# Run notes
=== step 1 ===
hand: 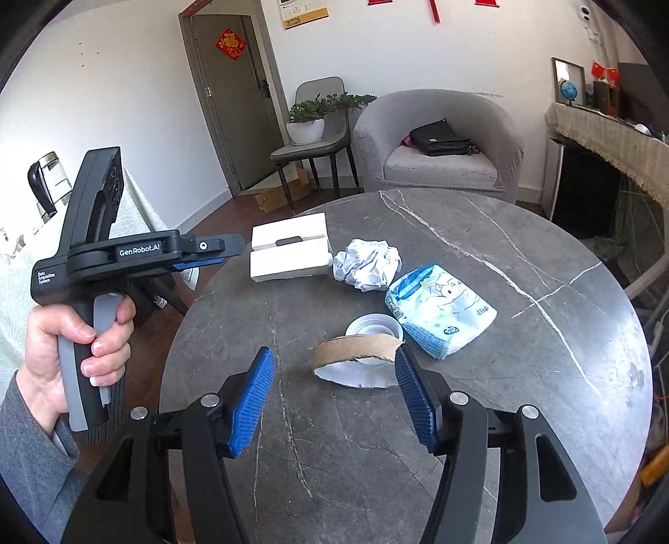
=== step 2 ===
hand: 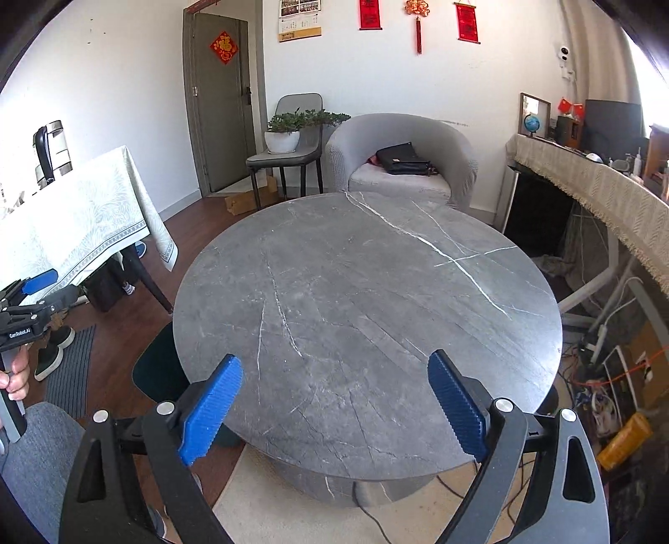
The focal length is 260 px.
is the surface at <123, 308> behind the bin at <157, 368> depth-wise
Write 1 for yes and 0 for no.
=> 1
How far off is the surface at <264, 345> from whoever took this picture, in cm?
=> 21.0
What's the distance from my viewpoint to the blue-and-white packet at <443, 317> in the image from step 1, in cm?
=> 17.1
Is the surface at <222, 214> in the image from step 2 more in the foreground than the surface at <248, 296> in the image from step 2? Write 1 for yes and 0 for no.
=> 0
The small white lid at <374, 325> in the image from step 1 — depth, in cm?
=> 18.9
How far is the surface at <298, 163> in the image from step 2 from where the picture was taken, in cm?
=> 131.4
